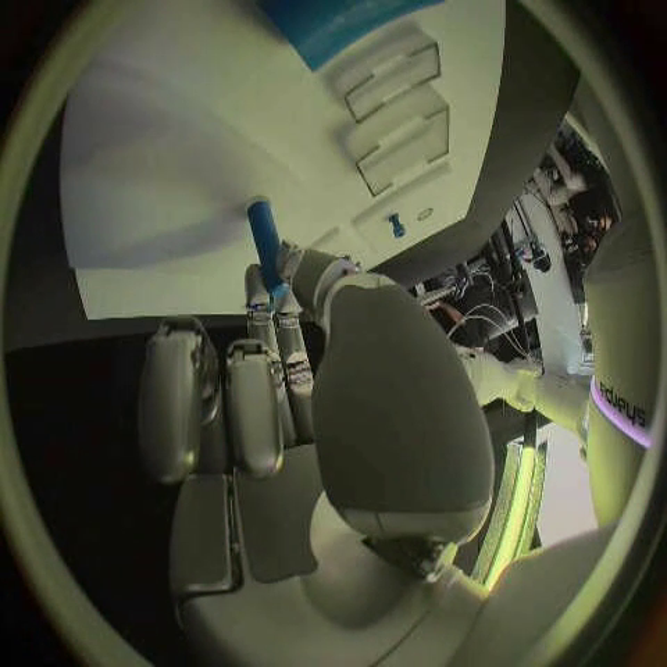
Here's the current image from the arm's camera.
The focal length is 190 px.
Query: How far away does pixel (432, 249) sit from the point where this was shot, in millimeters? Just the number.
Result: 356
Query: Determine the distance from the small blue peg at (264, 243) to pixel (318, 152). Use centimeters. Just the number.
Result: 6.2
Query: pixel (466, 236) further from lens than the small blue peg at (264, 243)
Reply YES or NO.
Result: YES
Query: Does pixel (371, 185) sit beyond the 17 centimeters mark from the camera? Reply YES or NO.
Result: NO
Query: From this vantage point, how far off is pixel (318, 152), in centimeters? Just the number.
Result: 10.2
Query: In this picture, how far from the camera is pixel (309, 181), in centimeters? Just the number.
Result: 12.2
